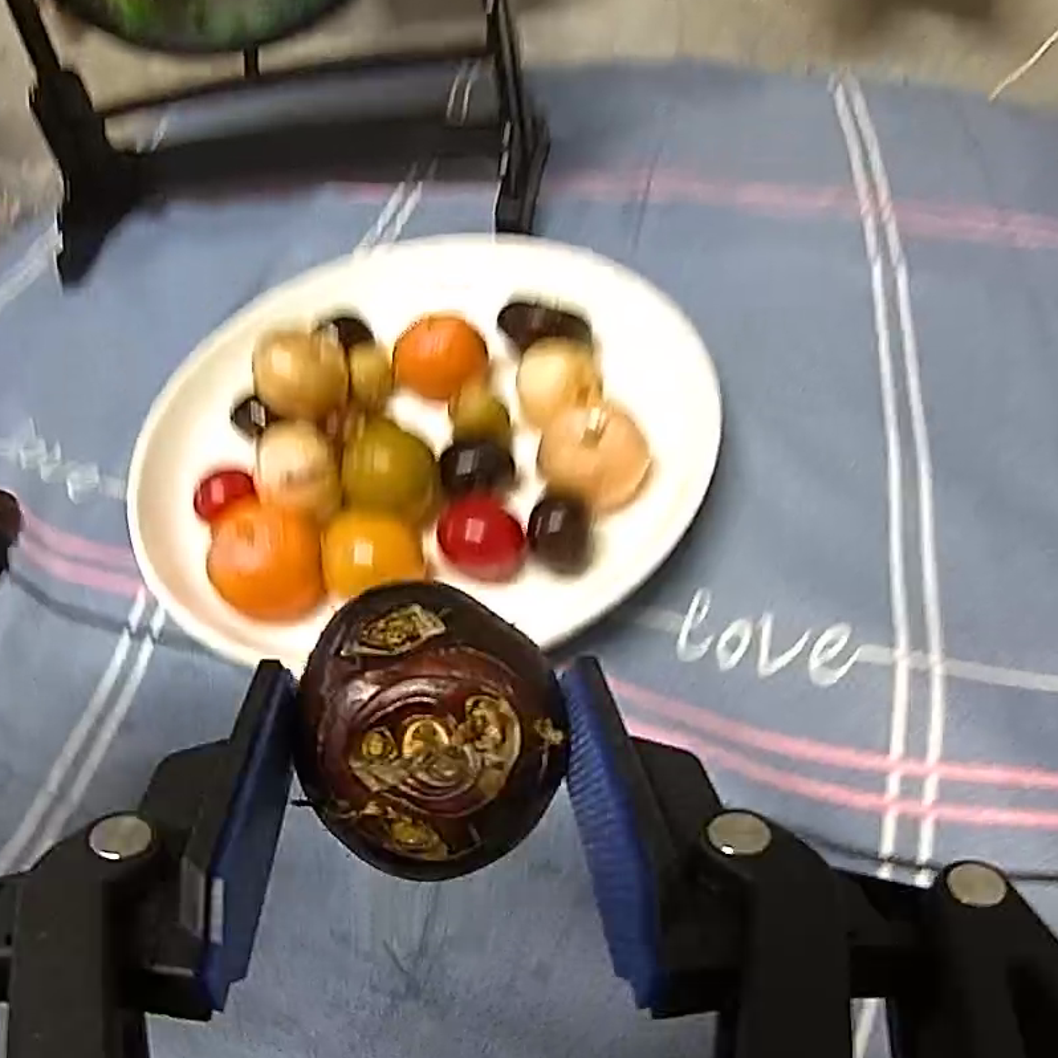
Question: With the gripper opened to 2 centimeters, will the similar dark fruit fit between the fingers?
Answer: no

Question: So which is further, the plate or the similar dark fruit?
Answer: the plate

